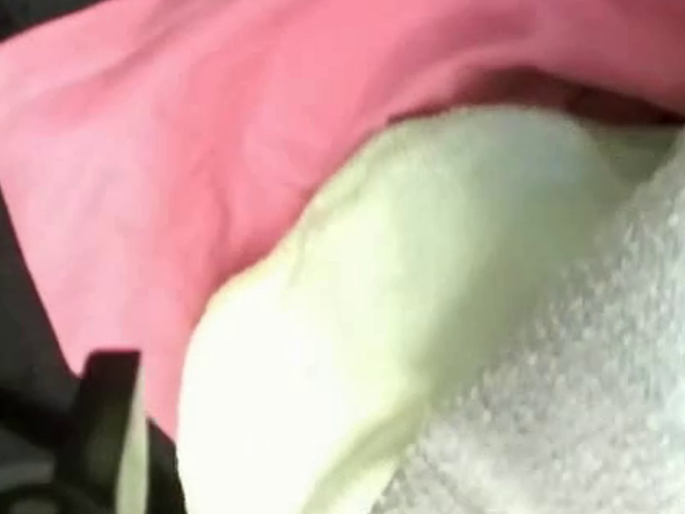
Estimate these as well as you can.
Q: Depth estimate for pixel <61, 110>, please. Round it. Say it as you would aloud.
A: fourteen inches
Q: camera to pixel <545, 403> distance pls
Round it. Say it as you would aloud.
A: ten inches
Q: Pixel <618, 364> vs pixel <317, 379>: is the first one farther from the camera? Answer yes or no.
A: no
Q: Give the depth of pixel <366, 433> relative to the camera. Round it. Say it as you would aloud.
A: twelve inches
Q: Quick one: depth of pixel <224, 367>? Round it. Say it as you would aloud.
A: fourteen inches
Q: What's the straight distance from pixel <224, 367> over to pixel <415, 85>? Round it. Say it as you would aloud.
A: four inches
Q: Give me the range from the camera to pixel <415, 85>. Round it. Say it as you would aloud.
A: thirteen inches
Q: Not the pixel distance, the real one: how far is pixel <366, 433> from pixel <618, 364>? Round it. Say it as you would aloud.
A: three inches
